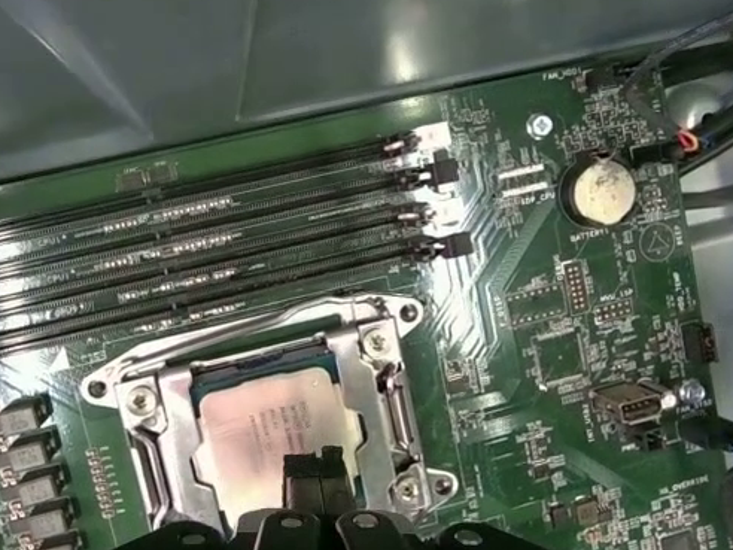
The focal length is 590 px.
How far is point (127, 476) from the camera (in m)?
0.17
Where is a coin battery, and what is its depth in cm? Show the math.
Pixel: (598, 188)
Edge pixels: (557, 188), (636, 188)
Apparent size = 636 − 557 = 79 px
Actual size ≈ 2.3 cm
Depth = focal length × actual size / apparent size = 590 × 2.3 / 79 = 17.2 cm
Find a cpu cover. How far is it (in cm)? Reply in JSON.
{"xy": [373, 391], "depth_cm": 17.3}
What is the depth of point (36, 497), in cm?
16.4
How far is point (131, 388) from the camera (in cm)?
16.8
